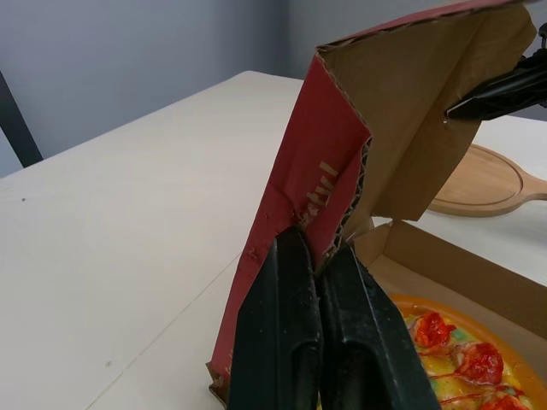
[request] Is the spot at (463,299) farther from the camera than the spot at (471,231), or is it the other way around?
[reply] spot at (471,231)
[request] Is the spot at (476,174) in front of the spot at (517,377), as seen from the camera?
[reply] no
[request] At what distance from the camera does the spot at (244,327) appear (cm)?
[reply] 6.3
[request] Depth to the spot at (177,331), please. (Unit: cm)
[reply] 28.7
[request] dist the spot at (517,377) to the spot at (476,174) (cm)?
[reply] 30.6
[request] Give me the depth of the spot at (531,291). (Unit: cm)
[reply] 27.0
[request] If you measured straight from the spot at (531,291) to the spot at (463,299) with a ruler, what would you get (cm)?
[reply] 5.2
